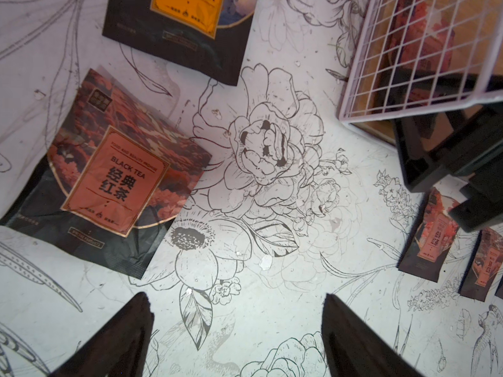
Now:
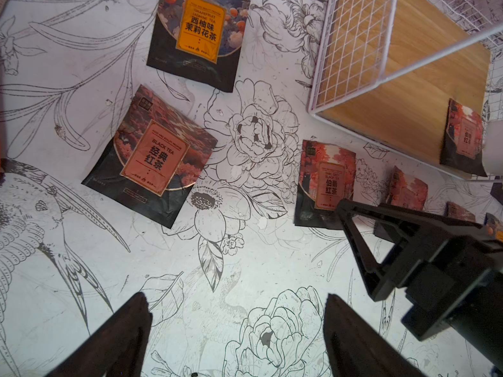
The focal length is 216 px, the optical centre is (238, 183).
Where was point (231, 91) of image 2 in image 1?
[234, 83]
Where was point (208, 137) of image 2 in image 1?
[197, 152]
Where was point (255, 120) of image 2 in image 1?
[266, 125]
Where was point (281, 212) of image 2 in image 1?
[291, 247]
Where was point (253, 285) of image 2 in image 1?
[249, 338]
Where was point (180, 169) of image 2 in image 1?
[155, 198]
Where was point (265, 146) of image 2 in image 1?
[277, 163]
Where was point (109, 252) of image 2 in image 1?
[51, 314]
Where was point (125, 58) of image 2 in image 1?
[65, 21]
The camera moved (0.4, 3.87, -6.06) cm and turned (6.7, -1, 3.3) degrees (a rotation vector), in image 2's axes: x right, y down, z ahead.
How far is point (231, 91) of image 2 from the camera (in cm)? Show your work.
Same point in image 1: (234, 83)
Lens distortion: small, but non-square pixels can throw off triangulation
Depth by eye ≈ 20.4 cm
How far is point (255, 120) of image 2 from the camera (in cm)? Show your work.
Same point in image 1: (266, 125)
Lens distortion: small
Corrected for the turn = (266, 125) rotated by (-6.7, 1, -3.3) degrees = (267, 150)
Disparity in y = 150 - 120 = 30 px
Pixels from centre = 150 - 183 = -33 px
Depth = (focal length * move down - pixels from centre * move ahead) / disparity = (216 * 3.87 - (-33) * (-6.06)) / 30 = (835.92 - 199.98) / 30 = 635.94 / 30 = 21.2 cm
